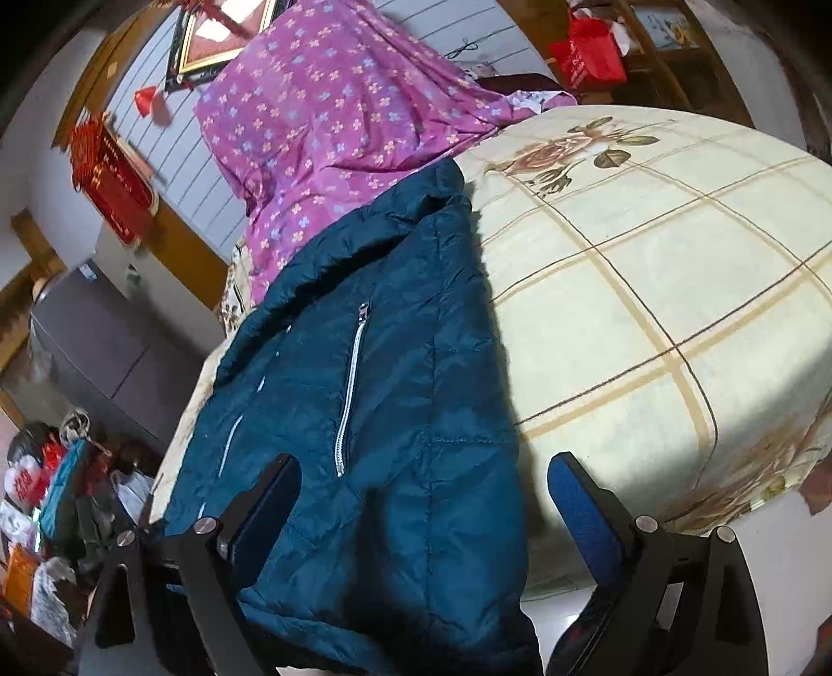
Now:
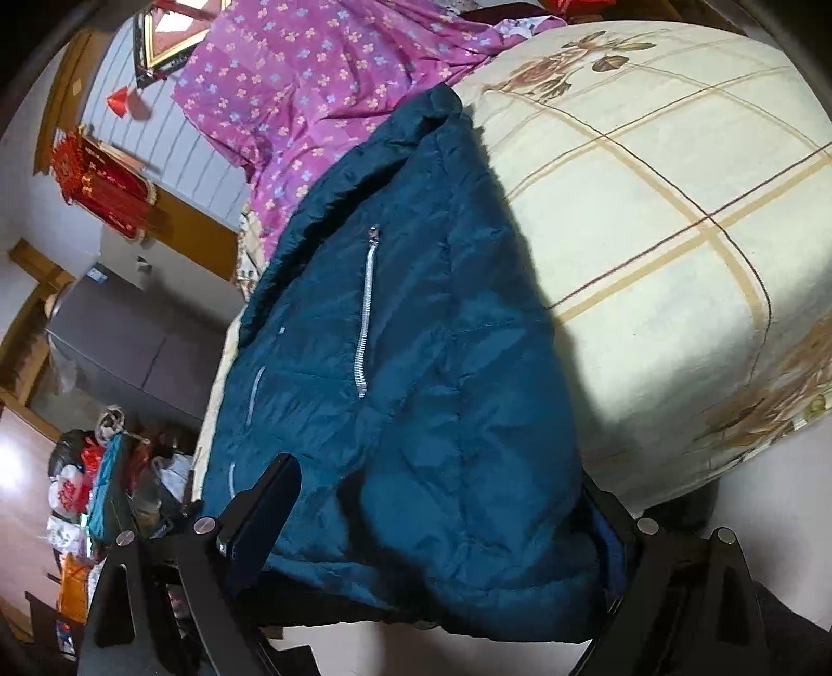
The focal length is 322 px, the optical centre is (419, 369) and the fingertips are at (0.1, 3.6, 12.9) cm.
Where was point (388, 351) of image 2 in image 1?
[368, 443]
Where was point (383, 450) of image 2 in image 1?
[358, 532]
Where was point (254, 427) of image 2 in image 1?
[227, 476]
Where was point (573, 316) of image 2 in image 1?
[538, 434]
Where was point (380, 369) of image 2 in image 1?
[360, 459]
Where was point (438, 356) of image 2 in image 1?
[415, 458]
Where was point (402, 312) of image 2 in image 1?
[384, 407]
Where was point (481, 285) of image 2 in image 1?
[460, 399]
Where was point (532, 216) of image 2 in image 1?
[514, 326]
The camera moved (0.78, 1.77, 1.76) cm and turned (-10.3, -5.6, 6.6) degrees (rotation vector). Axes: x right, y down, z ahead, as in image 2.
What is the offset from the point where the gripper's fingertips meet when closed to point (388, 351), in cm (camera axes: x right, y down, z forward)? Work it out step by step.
In image 1: (368, 443)
Lens distortion: small
With the camera's turn undone = (368, 443) rotated by (10.3, 5.6, -6.6) degrees = (406, 387)
Parallax in y = 387 - 351 = 36 px
Pixels from centre = 387 - 369 = 18 px
Depth = (focal length · move down - pixels from centre · move ahead) / parallax = (322 · 1.77 - 18 · 1.76) / 36 = (569.94 - 31.68) / 36 = 538.26 / 36 = 15.0 cm
Right of the camera = (x - centre x) · depth / focal length = (388 - 419) · 15.0 / 322 = -1.4 cm
Down from the camera = (y - centre y) · depth / focal length = (351 - 369) · 15.0 / 322 = -0.8 cm
Offset = (right, down, depth) - fingertips = (-1.4, -0.8, 15.0) - (0.1, 3.6, 12.9) = (-1.5, -4.4, 2.1) cm
Would the fingertips close on that exact spot? no
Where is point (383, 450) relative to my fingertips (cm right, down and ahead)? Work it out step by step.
In image 1: (358, 532)
Lens distortion: too large to triangulate
Depth ≈ 11.7 cm
Right of the camera = (x - centre x) · depth / focal length = (383 - 419) · 11.7 / 322 = -1.3 cm
Down from the camera = (y - centre y) · depth / focal length = (450 - 369) · 11.7 / 322 = 2.9 cm
Offset = (right, down, depth) - fingertips = (-1.3, 2.9, 11.7) - (0.1, 3.6, 12.9) = (-1.4, -0.7, -1.2) cm
Would the fingertips close on that exact spot? yes
